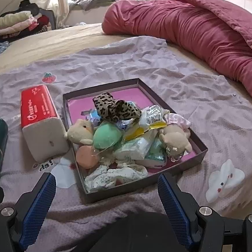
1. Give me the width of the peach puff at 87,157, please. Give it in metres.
0.040 m.
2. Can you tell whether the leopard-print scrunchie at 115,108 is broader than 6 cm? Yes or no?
No.
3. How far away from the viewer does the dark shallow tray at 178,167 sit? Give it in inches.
10.8 in.
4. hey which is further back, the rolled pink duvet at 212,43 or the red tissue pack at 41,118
The rolled pink duvet.
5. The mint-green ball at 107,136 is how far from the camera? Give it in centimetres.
28.7 cm.
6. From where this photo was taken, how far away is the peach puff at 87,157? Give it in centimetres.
28.8 cm.
